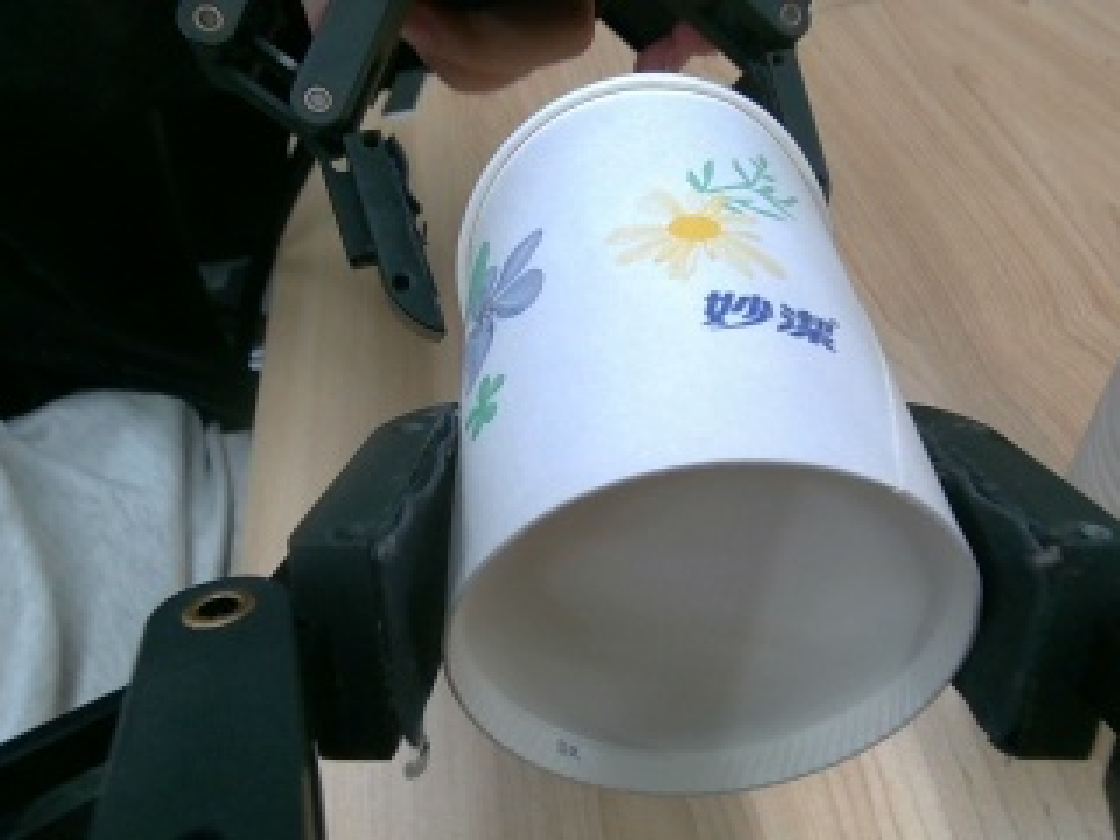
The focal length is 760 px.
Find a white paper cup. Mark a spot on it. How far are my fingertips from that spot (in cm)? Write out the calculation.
Where the fingertips would meet: at (674, 463), depth ≈ 11.2 cm
White paper cup: at (712, 628), depth ≈ 7.6 cm
Ahead = object depth - fingertip depth = 7.6 - 11.2 = -3.6 cm
Right of the fingertips ≈ 0.1 cm
Down from the fingertips ≈ 1.4 cm
Total distance = sqrt(ahead^2 + right^2 + down^2) = sqrt((-3.6)^2 + 0.1^2 + 1.4^2) = 3.9 cm
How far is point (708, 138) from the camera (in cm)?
9.4
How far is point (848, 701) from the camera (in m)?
0.082
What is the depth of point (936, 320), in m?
0.274
